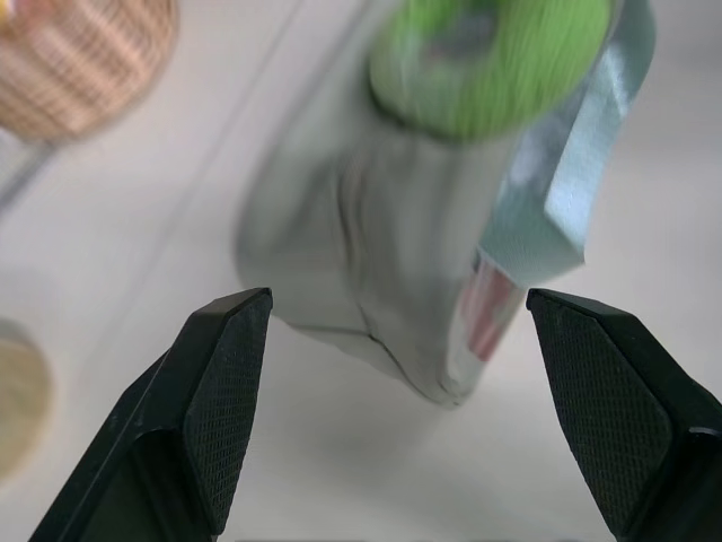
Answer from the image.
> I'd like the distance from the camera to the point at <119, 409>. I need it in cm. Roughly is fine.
That's 6 cm.
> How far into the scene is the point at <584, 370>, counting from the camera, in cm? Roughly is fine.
Looks like 8 cm.
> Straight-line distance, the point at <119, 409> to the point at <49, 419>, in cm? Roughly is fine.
31 cm or so.
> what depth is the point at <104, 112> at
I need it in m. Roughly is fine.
Roughly 0.35 m.
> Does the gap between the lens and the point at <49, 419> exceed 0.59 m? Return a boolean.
False
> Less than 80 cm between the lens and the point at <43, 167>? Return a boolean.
True
